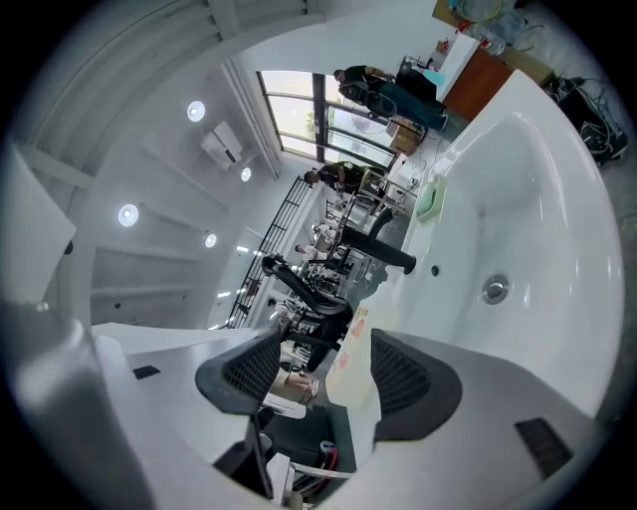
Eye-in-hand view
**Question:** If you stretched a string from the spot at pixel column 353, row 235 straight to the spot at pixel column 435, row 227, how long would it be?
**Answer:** 0.210 m.

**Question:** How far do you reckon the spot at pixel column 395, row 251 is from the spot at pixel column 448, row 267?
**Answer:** 0.115 m.

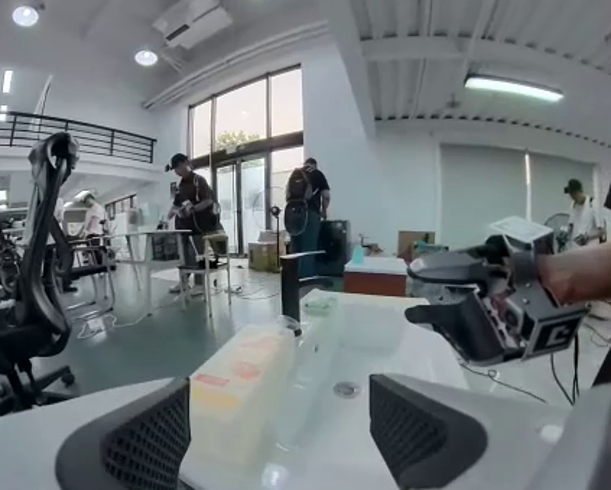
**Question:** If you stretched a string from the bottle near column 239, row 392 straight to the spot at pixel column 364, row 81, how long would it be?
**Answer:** 2.925 m.

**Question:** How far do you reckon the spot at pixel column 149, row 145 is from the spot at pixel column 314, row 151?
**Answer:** 5.045 m.

